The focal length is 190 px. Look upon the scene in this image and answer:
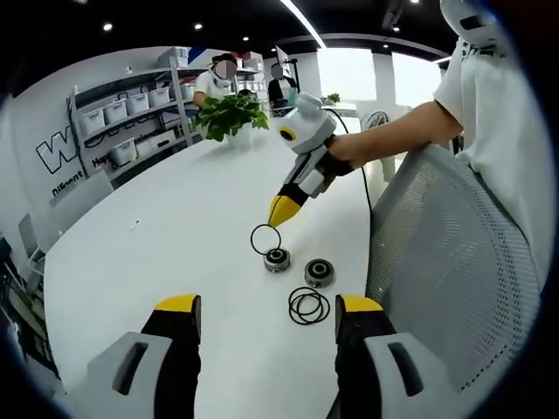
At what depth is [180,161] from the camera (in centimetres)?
90.1

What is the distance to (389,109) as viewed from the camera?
4.052 meters

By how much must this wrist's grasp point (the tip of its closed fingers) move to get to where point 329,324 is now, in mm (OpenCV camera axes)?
(64, 82, 82)

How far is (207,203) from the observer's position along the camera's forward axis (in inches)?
18.57

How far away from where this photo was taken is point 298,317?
0.695 feet

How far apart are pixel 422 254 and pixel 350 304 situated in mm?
183

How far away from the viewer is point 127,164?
155.3 cm

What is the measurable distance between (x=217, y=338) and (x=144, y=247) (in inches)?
11.51

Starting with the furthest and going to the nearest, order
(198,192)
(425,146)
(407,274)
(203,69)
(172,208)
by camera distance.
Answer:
(203,69) → (198,192) → (172,208) → (425,146) → (407,274)

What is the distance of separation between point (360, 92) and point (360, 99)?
0.739 feet

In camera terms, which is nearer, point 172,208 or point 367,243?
point 367,243

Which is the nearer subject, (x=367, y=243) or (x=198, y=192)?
(x=367, y=243)

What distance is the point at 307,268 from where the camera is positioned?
255 mm

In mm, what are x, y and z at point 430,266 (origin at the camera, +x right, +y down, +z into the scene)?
(192, 67, 164)

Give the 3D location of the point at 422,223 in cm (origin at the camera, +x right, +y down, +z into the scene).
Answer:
(21.8, 1.5, 21.3)

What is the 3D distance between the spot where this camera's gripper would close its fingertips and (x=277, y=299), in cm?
13.7

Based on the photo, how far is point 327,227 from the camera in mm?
347

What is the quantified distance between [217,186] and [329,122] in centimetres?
41.7

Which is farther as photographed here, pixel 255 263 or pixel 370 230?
pixel 370 230

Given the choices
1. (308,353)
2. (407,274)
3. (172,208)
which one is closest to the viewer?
(308,353)

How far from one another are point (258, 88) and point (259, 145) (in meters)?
4.027

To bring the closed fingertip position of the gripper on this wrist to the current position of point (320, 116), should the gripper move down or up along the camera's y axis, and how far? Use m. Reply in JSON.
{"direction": "up", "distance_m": 0.193}

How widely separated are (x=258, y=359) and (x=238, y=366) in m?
0.028

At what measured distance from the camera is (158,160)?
228.8cm

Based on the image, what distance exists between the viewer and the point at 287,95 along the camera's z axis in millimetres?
1950

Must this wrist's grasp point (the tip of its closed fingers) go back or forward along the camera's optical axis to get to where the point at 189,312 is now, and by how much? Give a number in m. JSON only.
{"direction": "back", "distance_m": 0.034}

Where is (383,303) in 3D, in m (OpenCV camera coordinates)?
(0.149, 0.125, 0.204)
